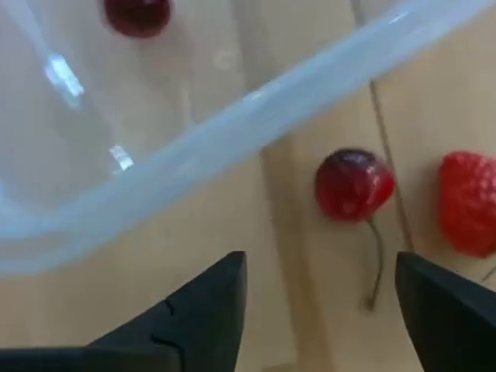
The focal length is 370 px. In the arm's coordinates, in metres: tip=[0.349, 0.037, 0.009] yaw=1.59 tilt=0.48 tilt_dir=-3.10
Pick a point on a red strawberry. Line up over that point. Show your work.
Red strawberry: pixel (490, 205)
Spot straight below the gripper: (327, 266)
Offset right in the image ≈ 0.051 m
Offset up in the image ≈ 0.020 m
Image right, in the arm's axes = (cos(yaw), sin(yaw)) = (cos(1.59), sin(1.59)) = (-0.019, 1.000)
Image up, in the arm's axes = (-sin(yaw), cos(yaw)) = (-1.000, -0.019)
Move = offset right · image right + offset up · image up = 0.051 · (-0.019, 1.000) + 0.020 · (-1.000, -0.019) = (-0.021, 0.051) m
Goal = tip + move = (0.349, 0.037) + (-0.021, 0.051) = (0.328, 0.088) m
Length of the move = √((-0.021)² + 0.051²) = 0.055 m
Lined up already (within 0.02 m)? 0.055 ≥ 0.02, so no
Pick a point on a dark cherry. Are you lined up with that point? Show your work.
Dark cherry: pixel (354, 185)
Spot straight below the gripper: (327, 266)
Offset right in the image ≈ 0.008 m
Offset up in the image ≈ 0.027 m
Image right, in the arm's axes = (cos(yaw), sin(yaw)) = (cos(1.59), sin(1.59)) = (-0.019, 1.000)
Image up, in the arm's axes = (-sin(yaw), cos(yaw)) = (-1.000, -0.019)
Move = offset right · image right + offset up · image up = 0.008 · (-0.019, 1.000) + 0.027 · (-1.000, -0.019) = (-0.027, 0.007) m
Goal = tip + move = (0.349, 0.037) + (-0.027, 0.007) = (0.322, 0.044) m
Length of the move = √((-0.027)² + 0.007²) = 0.028 m
Lined up (within 0.02 m)? 0.028 ≥ 0.02, so no
